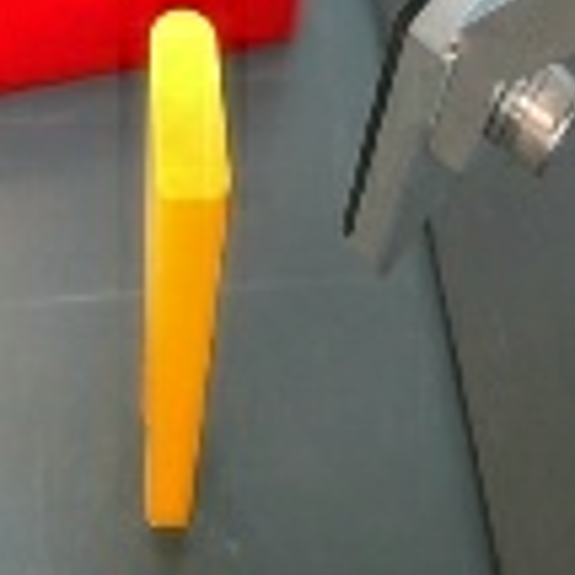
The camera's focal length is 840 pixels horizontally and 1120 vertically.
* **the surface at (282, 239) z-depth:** 34.9 cm
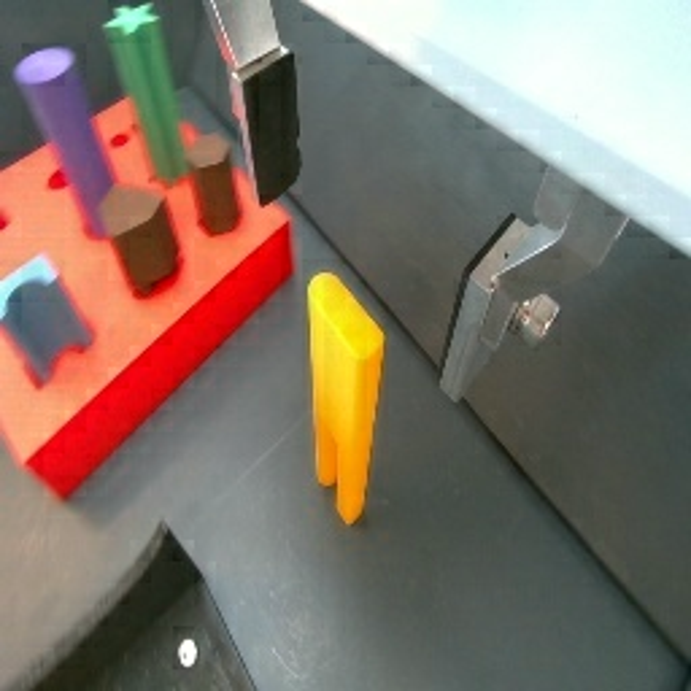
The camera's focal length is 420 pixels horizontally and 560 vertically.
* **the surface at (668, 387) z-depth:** 25.2 cm
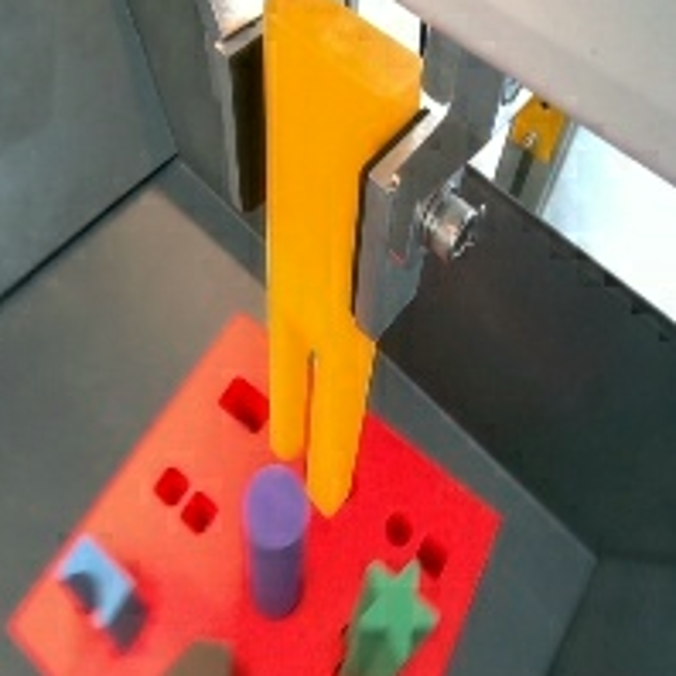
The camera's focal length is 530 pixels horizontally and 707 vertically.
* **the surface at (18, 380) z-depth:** 43.6 cm
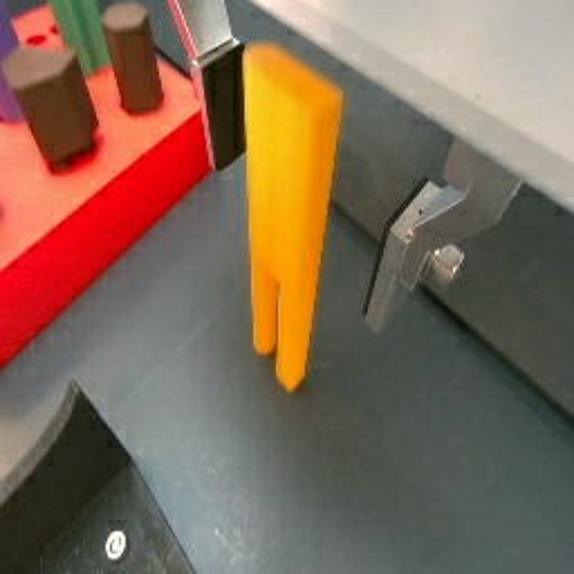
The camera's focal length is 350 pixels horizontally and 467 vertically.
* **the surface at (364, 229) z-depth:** 28.6 cm
